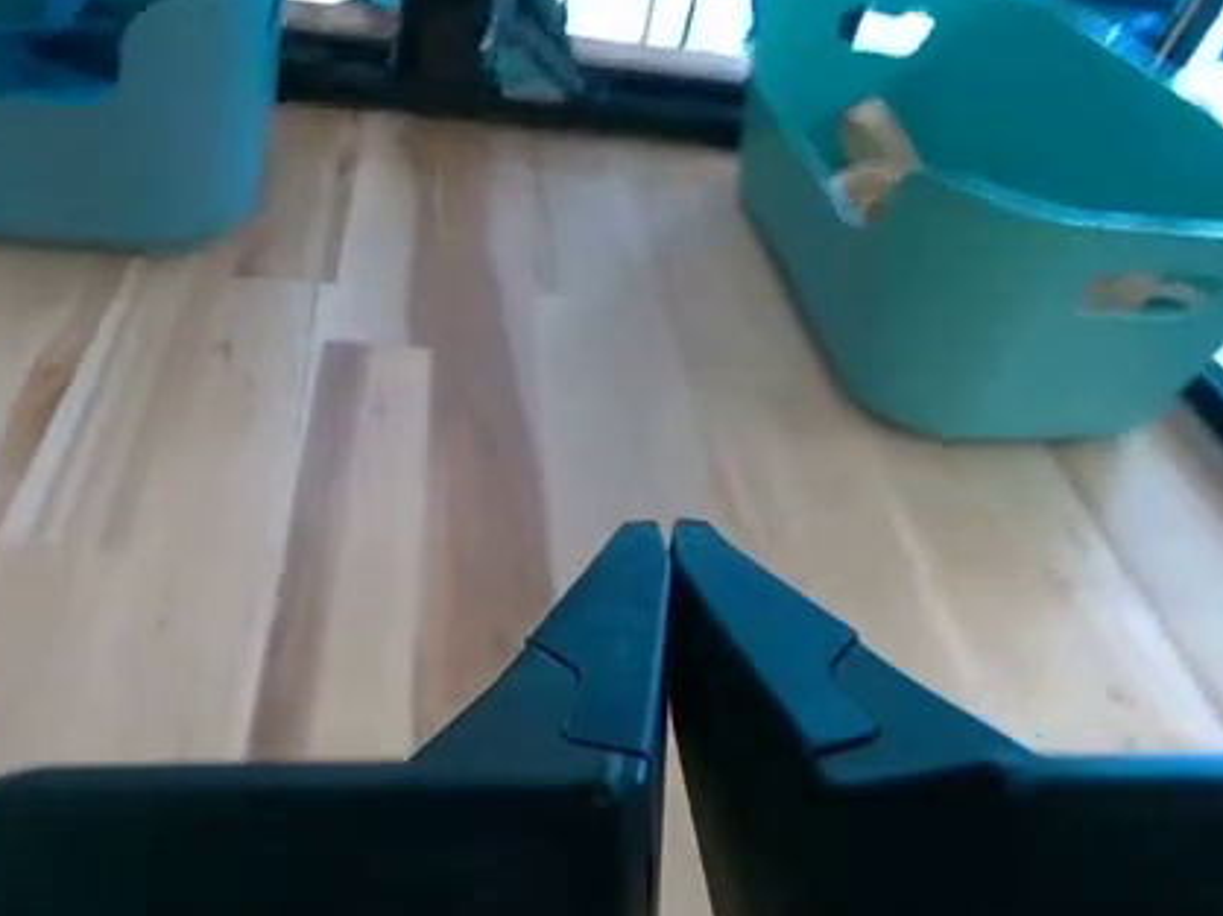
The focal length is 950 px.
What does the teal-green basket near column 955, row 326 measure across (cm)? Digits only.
27.1
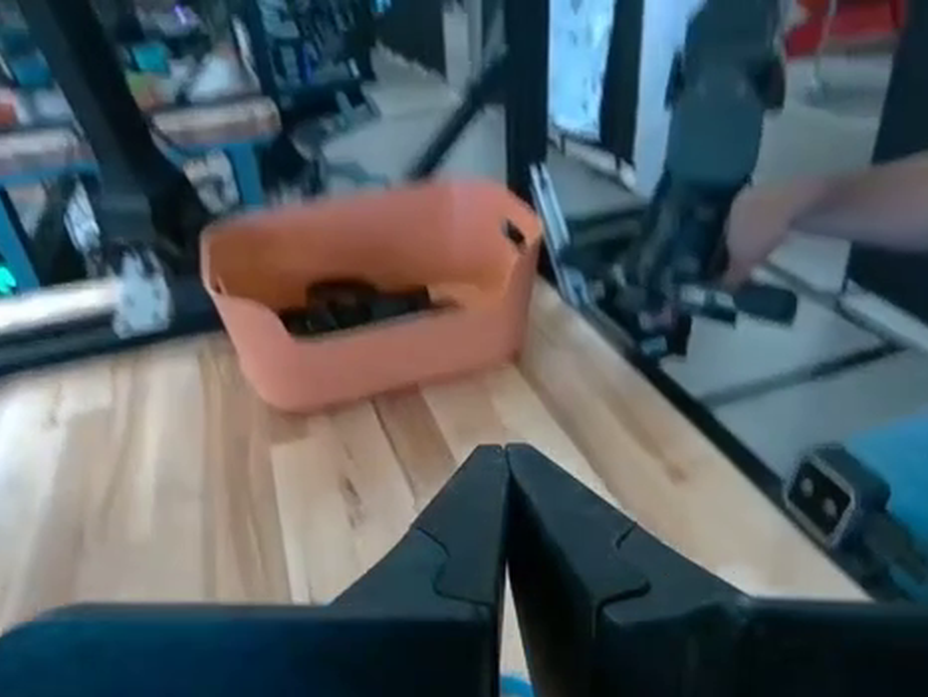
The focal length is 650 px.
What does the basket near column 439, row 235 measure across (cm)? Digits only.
25.2
